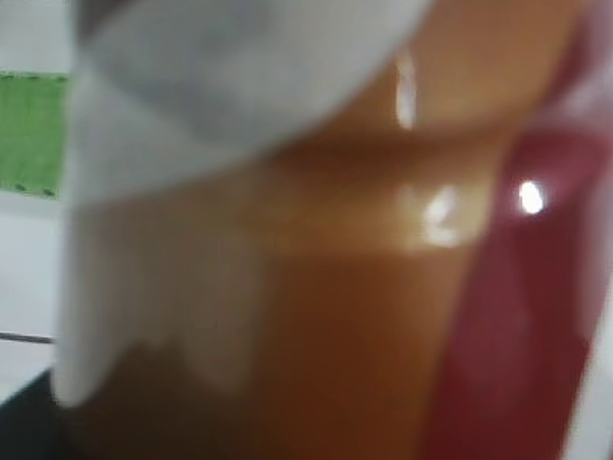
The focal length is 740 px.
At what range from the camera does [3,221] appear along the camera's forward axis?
15.66 inches

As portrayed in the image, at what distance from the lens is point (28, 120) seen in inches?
11.38

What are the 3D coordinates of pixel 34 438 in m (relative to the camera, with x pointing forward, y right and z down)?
(0.080, -0.028, 0.021)

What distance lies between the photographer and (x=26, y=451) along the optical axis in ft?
0.256

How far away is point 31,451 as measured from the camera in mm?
78

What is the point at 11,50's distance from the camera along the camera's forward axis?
38.1 cm

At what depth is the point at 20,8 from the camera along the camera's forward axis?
15.24 inches

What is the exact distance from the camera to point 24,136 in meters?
0.288

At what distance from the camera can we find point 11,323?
1.334 ft

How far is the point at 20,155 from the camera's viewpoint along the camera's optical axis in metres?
0.289
